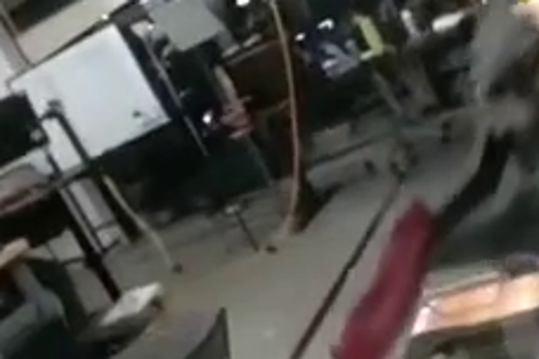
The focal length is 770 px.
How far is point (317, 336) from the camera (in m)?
3.184
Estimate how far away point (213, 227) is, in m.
5.490
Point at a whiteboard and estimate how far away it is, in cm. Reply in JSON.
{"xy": [88, 76], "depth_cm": 468.5}
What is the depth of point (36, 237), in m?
3.860
